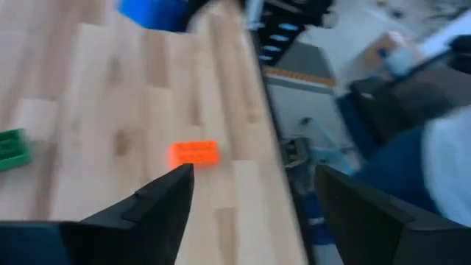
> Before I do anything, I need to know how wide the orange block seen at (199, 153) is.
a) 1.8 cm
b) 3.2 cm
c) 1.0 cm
b
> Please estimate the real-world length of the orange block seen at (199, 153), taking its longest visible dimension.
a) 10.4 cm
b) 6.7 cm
b
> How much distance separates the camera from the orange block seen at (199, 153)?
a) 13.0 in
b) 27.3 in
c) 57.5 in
a
